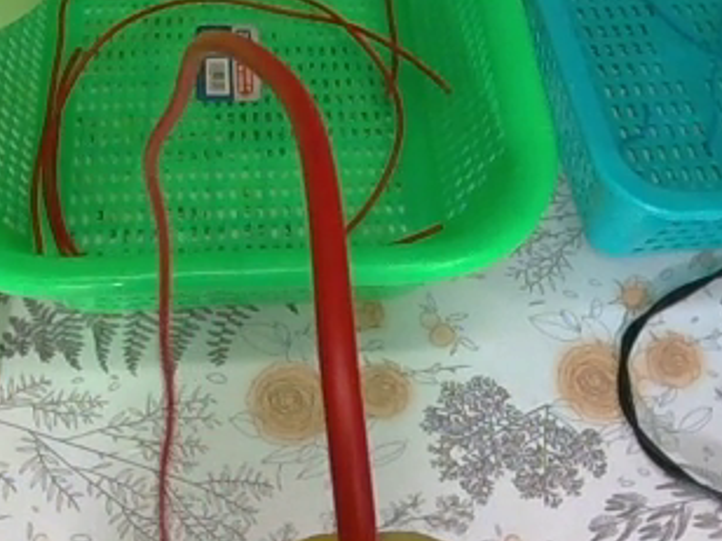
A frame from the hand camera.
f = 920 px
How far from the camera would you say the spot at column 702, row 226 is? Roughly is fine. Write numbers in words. seventeen inches
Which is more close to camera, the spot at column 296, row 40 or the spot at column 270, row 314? the spot at column 270, row 314
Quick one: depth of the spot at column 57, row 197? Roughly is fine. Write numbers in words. eighteen inches
